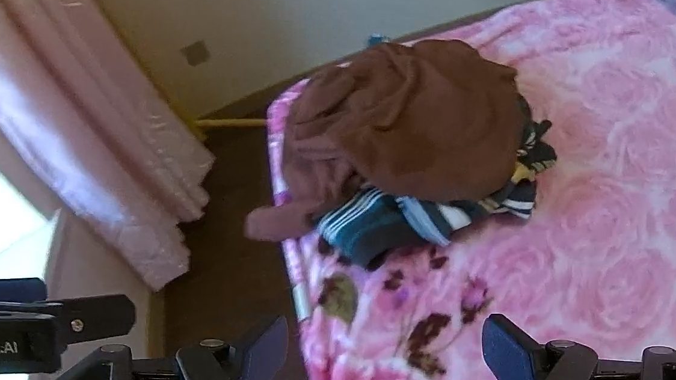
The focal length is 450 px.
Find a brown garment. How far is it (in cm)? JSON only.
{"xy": [427, 119], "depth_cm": 50.5}
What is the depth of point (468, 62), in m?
0.551
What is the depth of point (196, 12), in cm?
143.2
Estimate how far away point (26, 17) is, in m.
0.736
